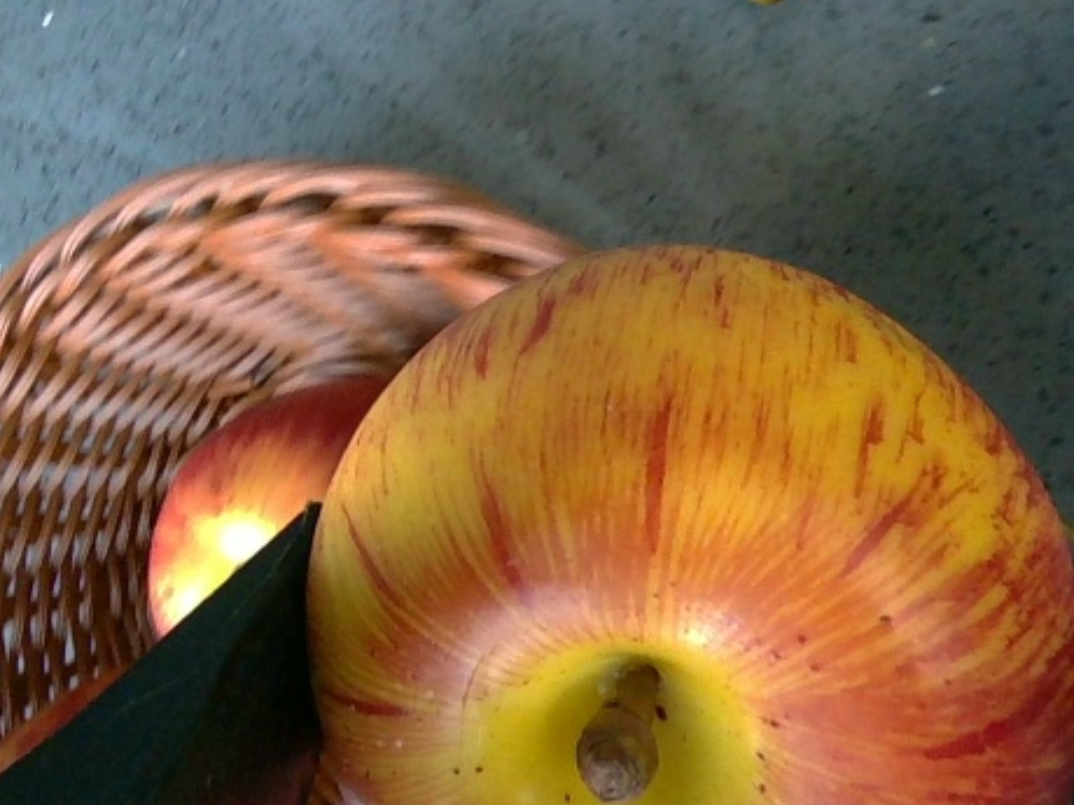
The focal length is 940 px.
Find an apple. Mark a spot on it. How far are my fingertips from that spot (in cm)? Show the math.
Where the fingertips would meet: pixel (663, 536), depth ≈ 10.2 cm
Apple: pixel (694, 593), depth ≈ 6.9 cm
Ahead = object depth − fingertip depth = 6.9 − 10.2 = -3.3 cm
Right of the fingertips ≈ -0.1 cm
Down from the fingertips ≈ -0.2 cm
Distance = √(ahead² + right² + down²) = √((-3.3)² + (-0.1)² + (-0.2)²) = 3.3 cm
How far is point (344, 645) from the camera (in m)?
0.079
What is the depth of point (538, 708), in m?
0.075
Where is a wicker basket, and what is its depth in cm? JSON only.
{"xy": [222, 285], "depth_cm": 21.3}
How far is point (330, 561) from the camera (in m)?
0.082
